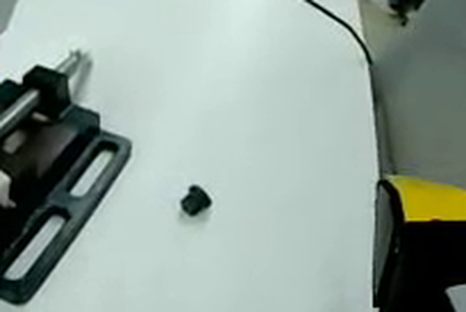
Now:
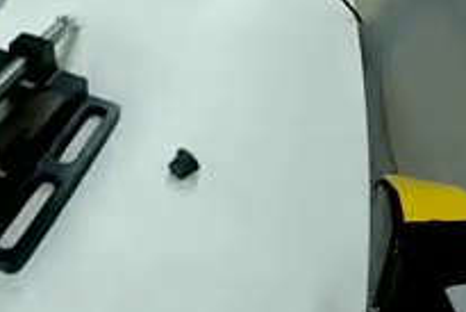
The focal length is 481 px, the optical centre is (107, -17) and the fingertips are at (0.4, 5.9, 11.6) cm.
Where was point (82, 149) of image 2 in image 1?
[94, 183]
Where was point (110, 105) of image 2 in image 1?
[122, 141]
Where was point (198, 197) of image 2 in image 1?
[209, 233]
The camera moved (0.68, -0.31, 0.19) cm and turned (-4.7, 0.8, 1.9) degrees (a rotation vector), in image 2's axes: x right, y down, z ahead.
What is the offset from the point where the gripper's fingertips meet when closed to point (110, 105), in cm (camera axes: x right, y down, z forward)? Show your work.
In image 1: (122, 141)
Lens distortion: small
Corrected for the turn = (122, 141) rotated by (4.7, -0.8, -1.9) degrees = (119, 98)
Parallax in x = 119 - 110 = 9 px, too small to triangulate
Depth by eye ~ 33.7 cm
Right of the camera ~ 0.2 cm
Down from the camera ~ 8.7 cm
Offset = (right, down, depth) - fingertips = (0.2, 8.7, 33.7) - (0.4, 5.9, 11.6) = (-0.2, 2.8, 22.1) cm
Between the fingers? no
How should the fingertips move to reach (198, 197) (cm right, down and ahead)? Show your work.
In image 1: (209, 233)
Lens distortion: too large to triangulate
Depth by eye ~ 27.3 cm
Right of the camera ~ 5.6 cm
Down from the camera ~ 13.2 cm
Offset = (right, down, depth) - fingertips = (5.6, 13.2, 27.3) - (0.4, 5.9, 11.6) = (5.2, 7.3, 15.7) cm
Between the fingers? no
